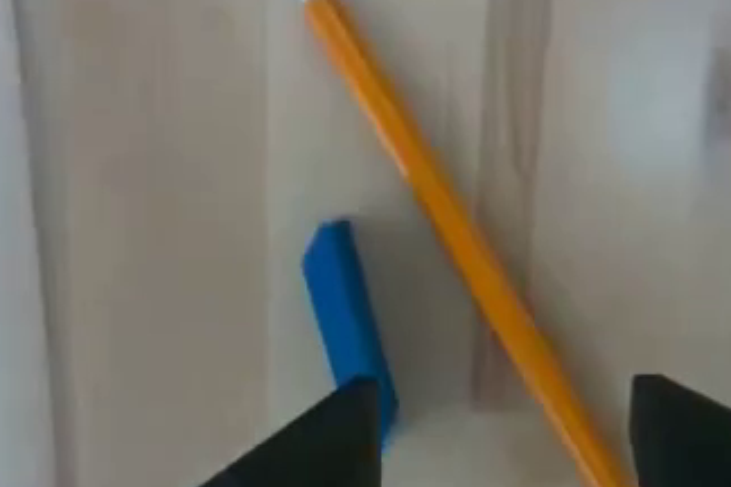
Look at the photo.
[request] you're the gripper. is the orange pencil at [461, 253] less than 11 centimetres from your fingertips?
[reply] yes
